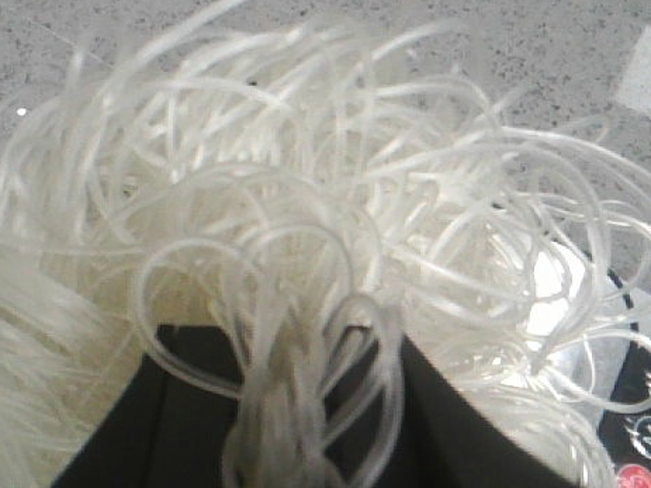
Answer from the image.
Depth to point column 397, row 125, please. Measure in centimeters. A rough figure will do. 13 cm
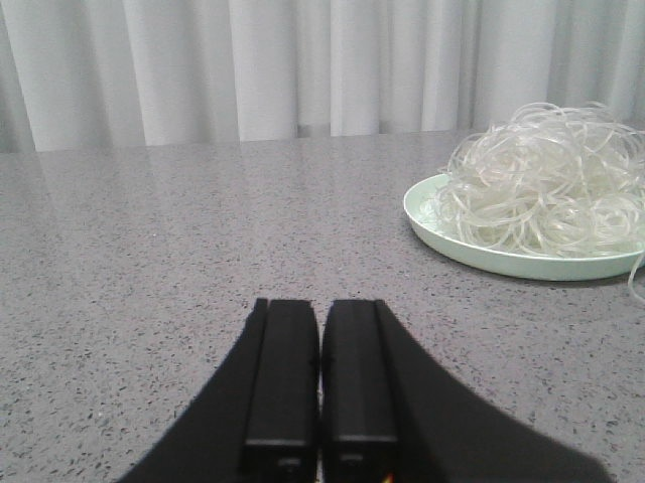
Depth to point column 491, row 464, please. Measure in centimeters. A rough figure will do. 6 cm
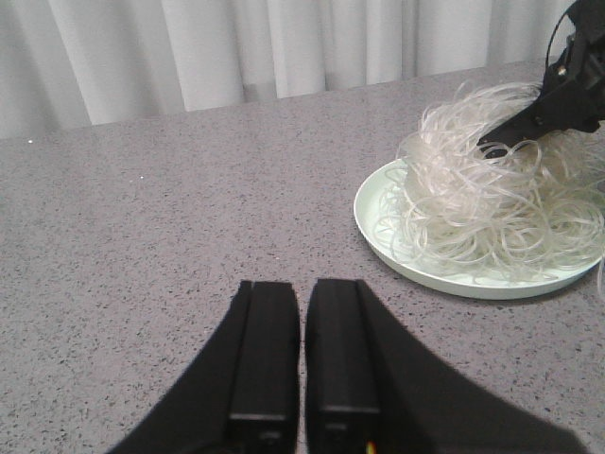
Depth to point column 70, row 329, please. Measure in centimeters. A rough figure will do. 32 cm
